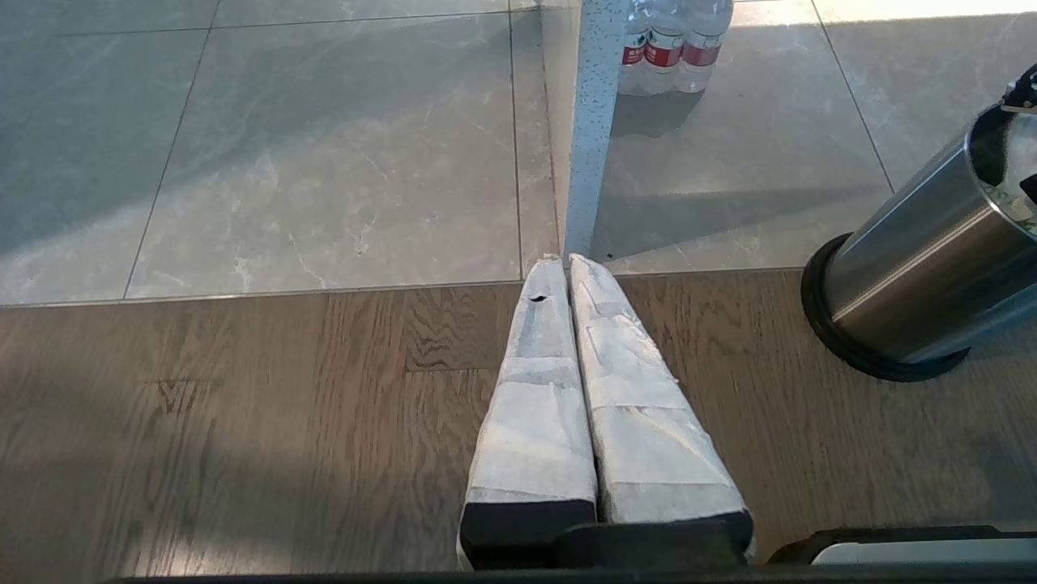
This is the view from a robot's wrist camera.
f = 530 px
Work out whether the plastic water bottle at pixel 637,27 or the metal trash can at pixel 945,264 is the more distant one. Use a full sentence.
Comparing the metal trash can at pixel 945,264 and the plastic water bottle at pixel 637,27, the more distant object is the plastic water bottle.
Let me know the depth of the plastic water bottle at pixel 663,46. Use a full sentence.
The plastic water bottle at pixel 663,46 has a depth from the camera of 866 mm.
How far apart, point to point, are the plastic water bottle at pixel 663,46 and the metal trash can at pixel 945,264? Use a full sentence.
The 3D distance between the plastic water bottle at pixel 663,46 and the metal trash can at pixel 945,264 comes to 547 mm.
